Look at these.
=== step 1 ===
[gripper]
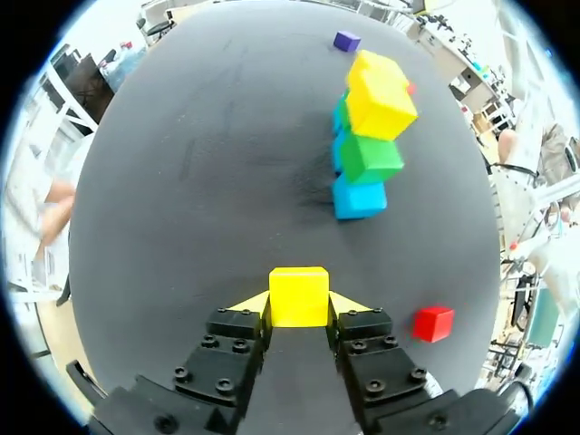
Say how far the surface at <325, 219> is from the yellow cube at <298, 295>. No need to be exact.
3 in.

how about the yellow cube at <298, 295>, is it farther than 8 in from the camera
No.

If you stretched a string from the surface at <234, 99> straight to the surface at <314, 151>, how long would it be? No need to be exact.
4 in.

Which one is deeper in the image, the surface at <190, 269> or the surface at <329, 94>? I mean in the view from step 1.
The surface at <329, 94>.

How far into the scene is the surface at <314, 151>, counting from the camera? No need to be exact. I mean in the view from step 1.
7 in.

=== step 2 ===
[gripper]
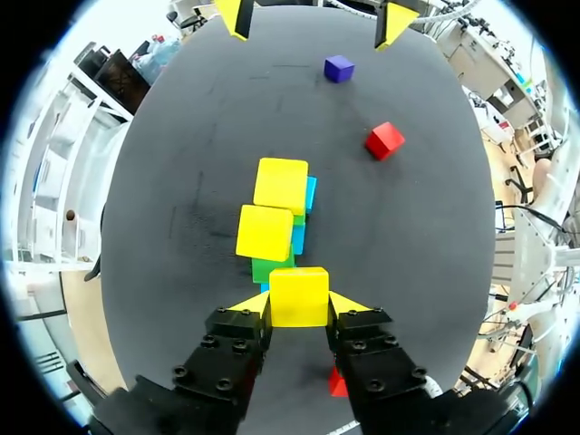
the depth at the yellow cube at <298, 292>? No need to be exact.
4 in.

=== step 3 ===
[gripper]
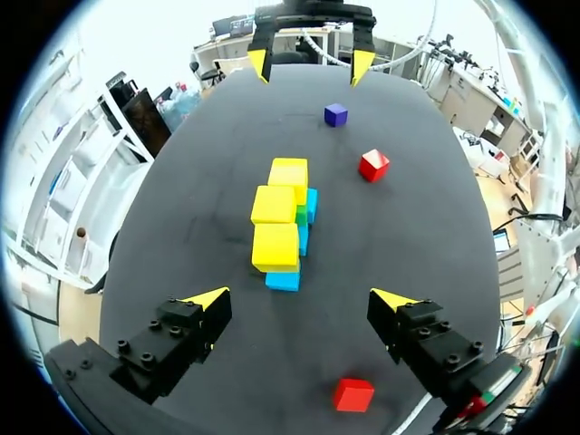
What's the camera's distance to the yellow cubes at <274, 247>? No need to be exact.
5 in.

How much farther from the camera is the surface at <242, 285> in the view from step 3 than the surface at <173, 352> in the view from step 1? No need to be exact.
4 in.

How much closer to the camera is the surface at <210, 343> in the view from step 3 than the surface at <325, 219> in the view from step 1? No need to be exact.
3 in.

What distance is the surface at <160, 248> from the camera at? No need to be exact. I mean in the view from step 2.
8 in.

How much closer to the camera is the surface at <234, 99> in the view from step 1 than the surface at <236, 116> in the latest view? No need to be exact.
8 in.

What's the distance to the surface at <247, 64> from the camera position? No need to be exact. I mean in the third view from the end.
7 in.

